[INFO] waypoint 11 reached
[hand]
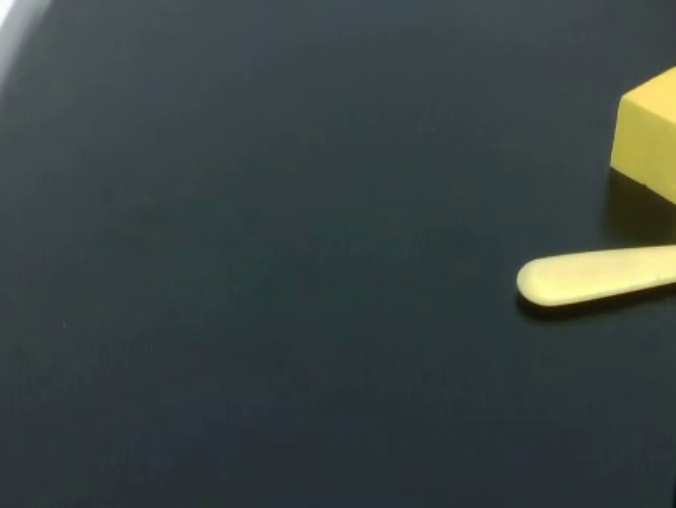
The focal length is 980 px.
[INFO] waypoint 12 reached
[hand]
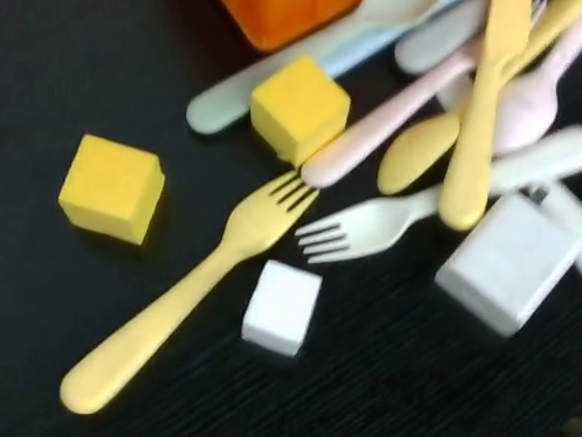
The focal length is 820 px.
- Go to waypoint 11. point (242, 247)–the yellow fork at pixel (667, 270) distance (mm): 156
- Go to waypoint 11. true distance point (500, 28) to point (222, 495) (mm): 291
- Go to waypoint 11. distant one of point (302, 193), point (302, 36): point (302, 36)
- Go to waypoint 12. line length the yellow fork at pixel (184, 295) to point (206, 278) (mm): 14
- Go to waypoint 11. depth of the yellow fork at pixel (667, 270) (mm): 344
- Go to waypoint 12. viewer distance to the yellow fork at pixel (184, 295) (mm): 397
